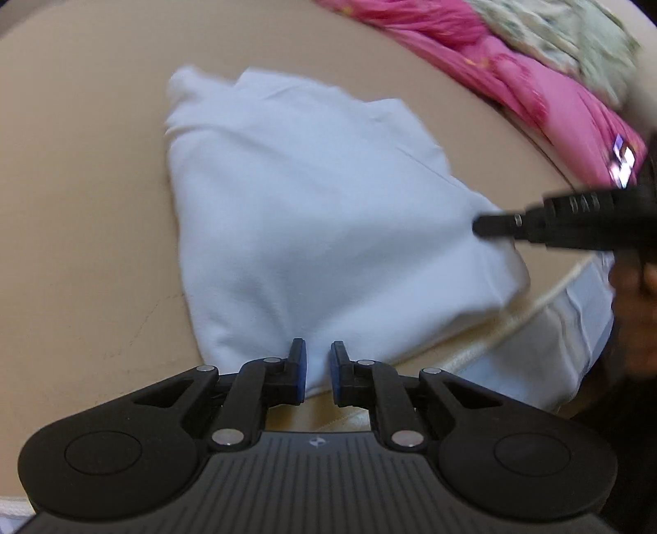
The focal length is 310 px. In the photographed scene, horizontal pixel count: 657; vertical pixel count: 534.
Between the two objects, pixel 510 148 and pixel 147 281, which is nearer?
pixel 147 281

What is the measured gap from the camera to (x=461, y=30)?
2.220ft

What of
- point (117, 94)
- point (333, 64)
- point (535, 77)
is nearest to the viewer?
point (117, 94)

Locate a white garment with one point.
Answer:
(311, 213)

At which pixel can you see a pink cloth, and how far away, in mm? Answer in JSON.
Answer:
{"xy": [513, 70], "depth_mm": 612}

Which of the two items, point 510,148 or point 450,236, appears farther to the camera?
point 510,148

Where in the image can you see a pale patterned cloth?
[567, 36]

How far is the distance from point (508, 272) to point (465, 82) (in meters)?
0.81

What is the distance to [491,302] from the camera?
0.578 feet

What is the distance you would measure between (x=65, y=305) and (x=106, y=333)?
3.9 cm

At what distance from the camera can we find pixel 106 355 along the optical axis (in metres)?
0.14

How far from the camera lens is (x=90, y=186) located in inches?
7.35

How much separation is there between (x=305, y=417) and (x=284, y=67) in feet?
1.47

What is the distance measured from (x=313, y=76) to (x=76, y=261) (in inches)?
15.55

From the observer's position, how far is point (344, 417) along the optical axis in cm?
15.0

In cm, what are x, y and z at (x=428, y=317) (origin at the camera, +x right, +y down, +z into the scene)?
(6.1, 2.4, 16.8)

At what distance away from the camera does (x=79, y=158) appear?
7.58 inches

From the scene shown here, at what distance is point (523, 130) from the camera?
2.251 feet

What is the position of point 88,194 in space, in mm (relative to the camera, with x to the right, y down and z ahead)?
(-181, -63, 184)

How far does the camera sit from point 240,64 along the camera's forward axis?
1.150 ft
